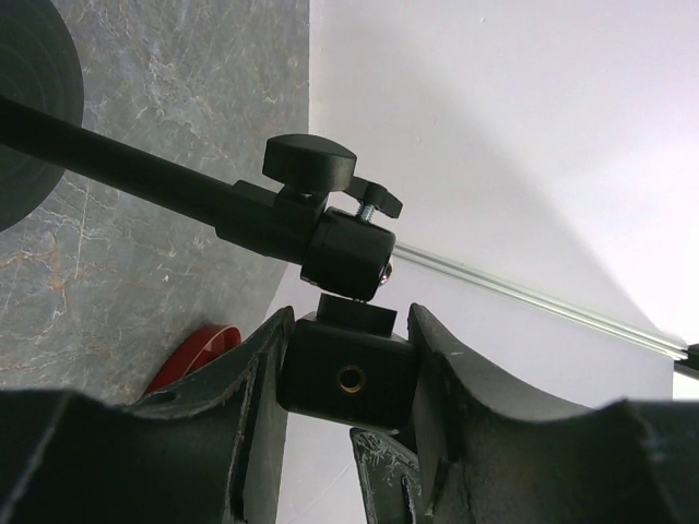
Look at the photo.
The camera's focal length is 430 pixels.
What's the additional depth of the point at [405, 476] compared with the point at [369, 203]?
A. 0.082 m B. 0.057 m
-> A
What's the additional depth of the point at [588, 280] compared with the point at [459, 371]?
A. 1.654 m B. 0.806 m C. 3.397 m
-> B
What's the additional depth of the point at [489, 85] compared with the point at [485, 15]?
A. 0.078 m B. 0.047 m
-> A
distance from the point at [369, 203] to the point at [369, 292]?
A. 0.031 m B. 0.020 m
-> A
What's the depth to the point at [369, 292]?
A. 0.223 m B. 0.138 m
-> B
